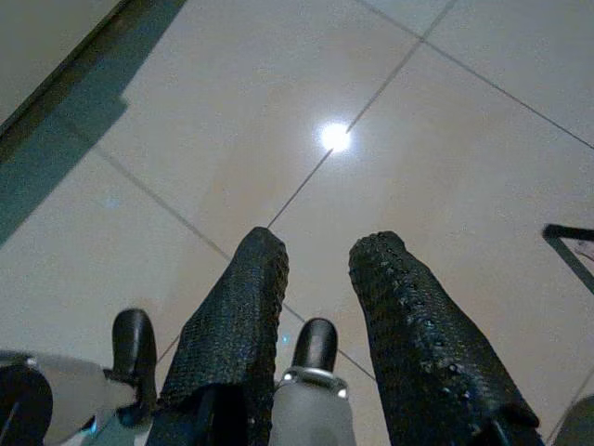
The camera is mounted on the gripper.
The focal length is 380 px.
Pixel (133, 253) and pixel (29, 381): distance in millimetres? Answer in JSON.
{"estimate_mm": 373}
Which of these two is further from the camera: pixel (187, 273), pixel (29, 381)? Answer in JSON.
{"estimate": "pixel (187, 273)"}
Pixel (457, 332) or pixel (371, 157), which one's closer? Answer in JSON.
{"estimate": "pixel (457, 332)"}
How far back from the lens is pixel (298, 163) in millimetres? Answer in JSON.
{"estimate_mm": 716}
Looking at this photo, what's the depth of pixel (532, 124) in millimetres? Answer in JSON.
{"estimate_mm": 719}
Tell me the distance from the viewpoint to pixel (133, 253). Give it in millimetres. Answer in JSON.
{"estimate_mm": 690}
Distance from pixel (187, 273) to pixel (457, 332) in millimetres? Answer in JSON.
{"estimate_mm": 659}
